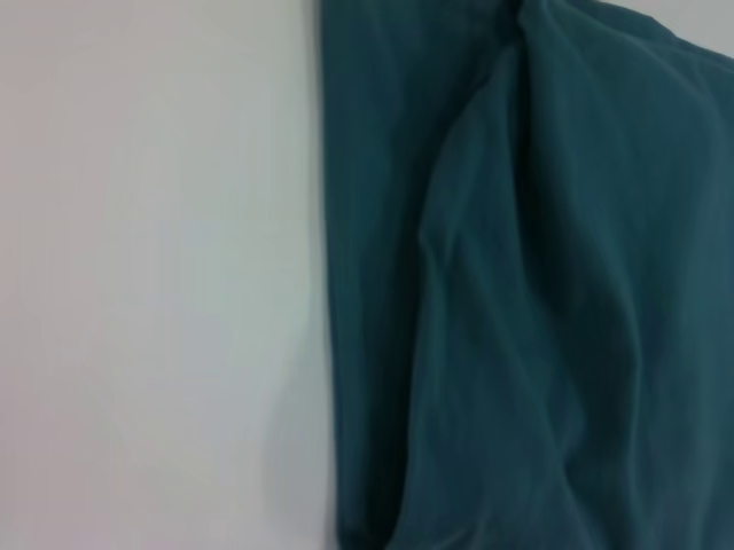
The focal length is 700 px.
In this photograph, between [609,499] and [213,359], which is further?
[609,499]

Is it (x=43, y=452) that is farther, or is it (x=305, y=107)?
(x=305, y=107)

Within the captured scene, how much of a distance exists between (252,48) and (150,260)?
0.080 m

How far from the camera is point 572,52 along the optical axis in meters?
0.250

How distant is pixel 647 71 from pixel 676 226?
0.061m

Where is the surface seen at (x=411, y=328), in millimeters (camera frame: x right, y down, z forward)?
(16, 15, 219)

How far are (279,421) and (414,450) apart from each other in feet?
0.136

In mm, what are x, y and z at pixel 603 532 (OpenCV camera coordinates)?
(78, 81, 225)

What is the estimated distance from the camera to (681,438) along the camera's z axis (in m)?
0.248

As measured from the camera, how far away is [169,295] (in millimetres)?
190

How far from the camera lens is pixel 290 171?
218mm

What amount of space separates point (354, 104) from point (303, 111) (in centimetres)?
1.7

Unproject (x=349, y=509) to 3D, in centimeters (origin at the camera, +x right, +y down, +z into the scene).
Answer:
(-0.3, 6.5, 19.9)

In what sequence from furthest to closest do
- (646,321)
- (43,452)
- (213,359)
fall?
(646,321) → (213,359) → (43,452)

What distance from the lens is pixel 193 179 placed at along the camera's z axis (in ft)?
0.663

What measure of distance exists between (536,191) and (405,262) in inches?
2.07

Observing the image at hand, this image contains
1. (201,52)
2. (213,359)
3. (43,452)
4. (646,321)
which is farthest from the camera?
(646,321)

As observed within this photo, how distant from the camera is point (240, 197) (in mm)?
208

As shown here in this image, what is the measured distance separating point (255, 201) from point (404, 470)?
0.092m

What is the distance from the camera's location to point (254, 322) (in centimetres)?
19.9

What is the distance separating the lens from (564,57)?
246mm

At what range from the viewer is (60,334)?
17.4 cm

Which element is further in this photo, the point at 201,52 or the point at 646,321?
the point at 646,321
